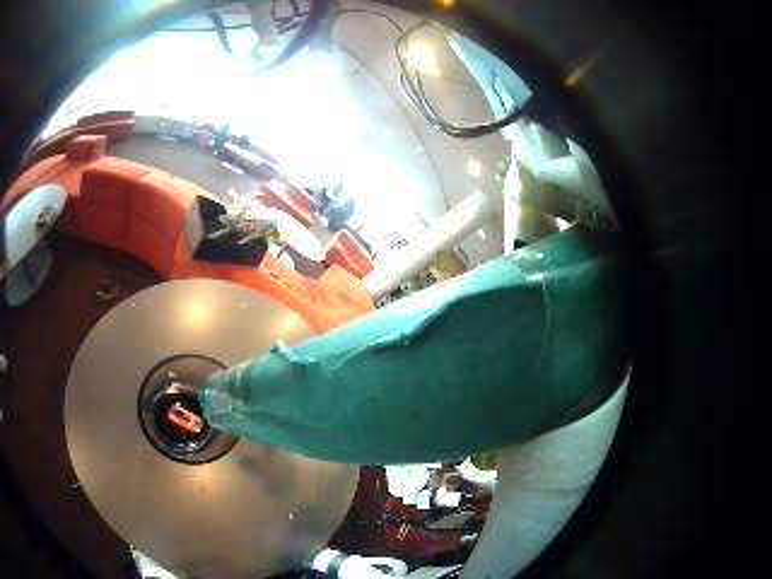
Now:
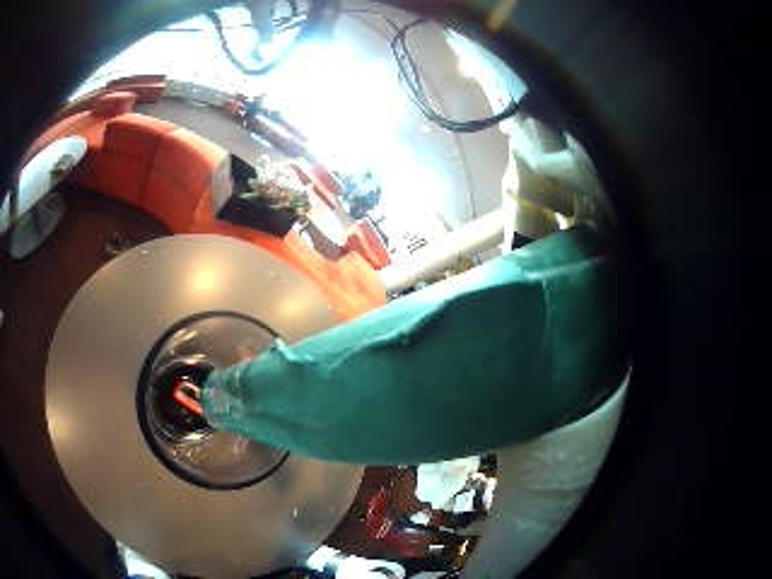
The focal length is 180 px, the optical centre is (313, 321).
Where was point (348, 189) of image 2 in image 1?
[323, 203]
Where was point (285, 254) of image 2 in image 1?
[262, 283]
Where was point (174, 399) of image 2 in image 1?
[170, 420]
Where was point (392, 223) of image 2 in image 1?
[371, 228]
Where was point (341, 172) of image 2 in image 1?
[313, 189]
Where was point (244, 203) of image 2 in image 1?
[215, 243]
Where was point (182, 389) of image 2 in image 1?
[175, 412]
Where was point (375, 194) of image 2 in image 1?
[349, 204]
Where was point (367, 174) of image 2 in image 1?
[339, 187]
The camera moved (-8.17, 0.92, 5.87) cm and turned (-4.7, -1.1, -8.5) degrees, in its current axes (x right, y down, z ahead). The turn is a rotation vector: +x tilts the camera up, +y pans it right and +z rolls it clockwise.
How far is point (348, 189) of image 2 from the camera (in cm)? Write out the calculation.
Same point in image 1: (323, 203)
Lens distortion: too large to triangulate
Depth by eye ≈ 447.8 cm
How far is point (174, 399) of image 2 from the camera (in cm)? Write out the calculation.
Same point in image 1: (170, 420)
Lens distortion: too large to triangulate
Depth by eye ≈ 19.0 cm
